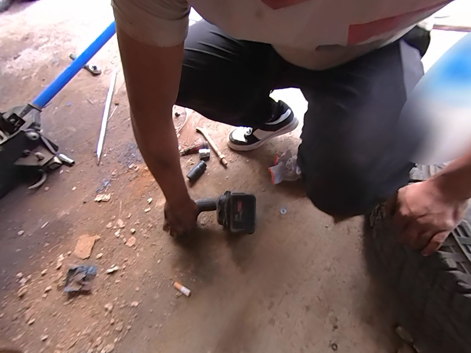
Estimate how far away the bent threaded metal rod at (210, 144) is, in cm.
78.4
